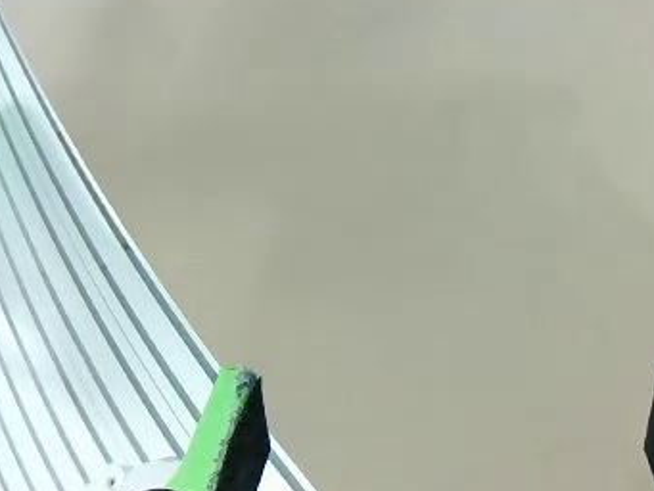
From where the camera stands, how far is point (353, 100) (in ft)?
1.356

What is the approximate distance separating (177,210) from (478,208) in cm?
18.9

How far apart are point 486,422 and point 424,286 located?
0.077 metres

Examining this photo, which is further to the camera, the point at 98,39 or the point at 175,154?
the point at 98,39

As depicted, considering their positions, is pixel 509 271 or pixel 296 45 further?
pixel 296 45

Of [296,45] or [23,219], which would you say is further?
[23,219]

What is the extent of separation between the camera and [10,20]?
24.52 inches

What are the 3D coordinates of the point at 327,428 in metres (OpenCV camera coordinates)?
(-0.002, 0.091, 0.336)

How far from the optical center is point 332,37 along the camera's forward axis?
1.453 ft

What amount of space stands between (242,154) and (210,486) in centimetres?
33.9

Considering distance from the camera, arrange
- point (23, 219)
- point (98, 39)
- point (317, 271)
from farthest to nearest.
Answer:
point (23, 219), point (98, 39), point (317, 271)

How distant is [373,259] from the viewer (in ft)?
1.196

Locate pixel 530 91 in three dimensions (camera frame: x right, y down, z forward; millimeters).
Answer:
(113, -87, 371)

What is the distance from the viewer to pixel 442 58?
1.322 feet

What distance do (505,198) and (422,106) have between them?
80 millimetres

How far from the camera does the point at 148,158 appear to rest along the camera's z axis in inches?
18.07

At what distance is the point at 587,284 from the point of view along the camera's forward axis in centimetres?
31.5

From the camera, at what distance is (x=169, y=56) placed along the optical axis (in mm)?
496

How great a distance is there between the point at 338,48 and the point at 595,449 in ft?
0.952

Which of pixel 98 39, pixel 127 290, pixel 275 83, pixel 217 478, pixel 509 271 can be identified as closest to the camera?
pixel 217 478

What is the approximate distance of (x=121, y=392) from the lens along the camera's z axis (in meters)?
0.570

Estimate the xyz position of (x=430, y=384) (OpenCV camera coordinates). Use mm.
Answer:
(48, 67, 325)

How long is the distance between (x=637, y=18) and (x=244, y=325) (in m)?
0.288
